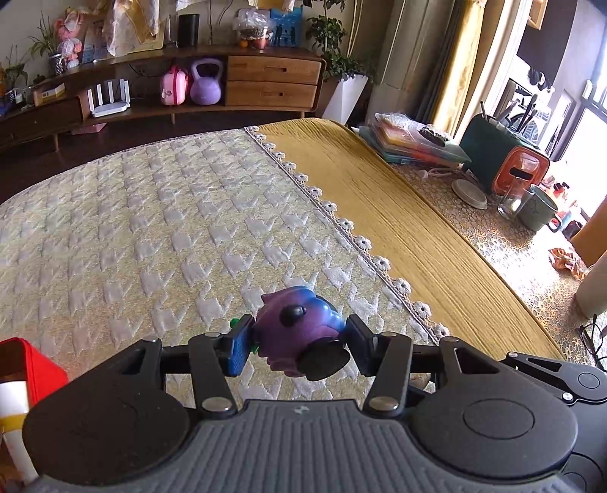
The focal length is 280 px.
how far is the purple toy at pixel (x=300, y=334) from point (x=371, y=450) in real life
In mm, please. Roughly is fine. Format: JSON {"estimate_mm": 76}
how far is the quilt at pixel (x=152, y=235) from point (x=513, y=284) in real life
In mm, please. Roughly is fine. Format: JSON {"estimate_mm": 488}
how far is point (x=500, y=269) from point (x=310, y=97) in real life
In mm, please. Roughly is fine. Format: JSON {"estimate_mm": 1386}
how far is point (x=283, y=215) from point (x=123, y=134) in real life
In mm, please. Roughly is fine. Format: JSON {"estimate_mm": 1550}
